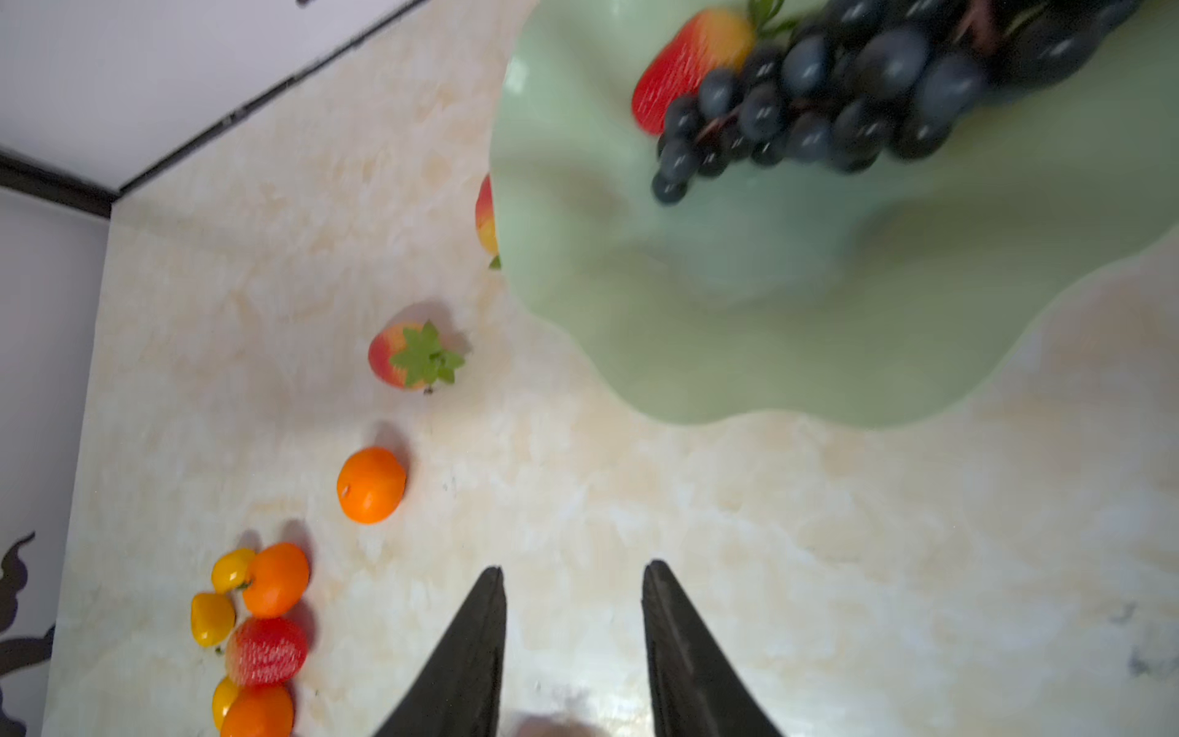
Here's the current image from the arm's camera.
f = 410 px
> Toward the red strawberry @ (268, 643): must the pale green fruit bowl @ (841, 298) shift left or right in the frame?
Left.
> to bring the pale green fruit bowl @ (841, 298) to the red strawberry @ (268, 643), closer to camera or farther from camera?
Farther.
> Looking at the picture, is the pale green fruit bowl @ (841, 298) down or up from the red strawberry @ (268, 643)? Just say which.
Up.
